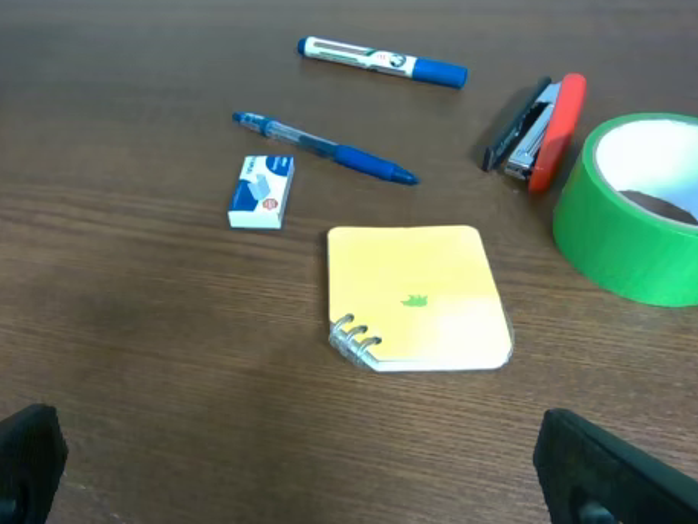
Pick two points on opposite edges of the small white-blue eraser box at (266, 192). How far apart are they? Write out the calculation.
Actual span ≈ 3.1 cm
Opposite edges: (237, 186), (286, 197)
Span in pixels = √((286 - 237)² + (197 - 186)²) = 50 px
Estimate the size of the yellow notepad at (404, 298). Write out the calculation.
Actual span ≈ 8.0 cm
Opposite edges: (330, 300), (498, 297)
Span in pixels = √((498 - 330)² + (300 - 297)²) = 168 px
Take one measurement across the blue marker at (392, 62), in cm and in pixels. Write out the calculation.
Actual span ≈ 14.1 cm
Opposite edges: (298, 43), (466, 78)
Span in pixels = √((466 - 298)² + (78 - 43)²) = 172 px
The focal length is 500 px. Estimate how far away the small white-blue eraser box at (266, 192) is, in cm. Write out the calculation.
Depth = focal length · actual span / span in pixels = 500 · 3.1 / 50 = 31.0 cm
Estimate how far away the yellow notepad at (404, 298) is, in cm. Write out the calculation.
Depth = focal length · actual span / span in pixels = 500 · 8.0 / 168 = 23.8 cm
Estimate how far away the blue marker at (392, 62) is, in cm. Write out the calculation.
Depth = focal length · actual span / span in pixels = 500 · 14.1 / 172 = 41.0 cm
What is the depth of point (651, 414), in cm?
20.8
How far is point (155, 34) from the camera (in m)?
0.472
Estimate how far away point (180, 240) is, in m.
0.294
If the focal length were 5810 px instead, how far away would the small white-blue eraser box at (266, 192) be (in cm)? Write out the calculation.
Depth = focal length · actual span / span in pixels = 5810 · 3.1 / 50 = 360.2 cm
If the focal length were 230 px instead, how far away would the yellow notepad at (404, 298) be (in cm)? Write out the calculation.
Depth = focal length · actual span / span in pixels = 230 · 8.0 / 168 = 11.0 cm
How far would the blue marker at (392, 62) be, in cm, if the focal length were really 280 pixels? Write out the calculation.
Depth = focal length · actual span / span in pixels = 280 · 14.1 / 172 = 23.0 cm
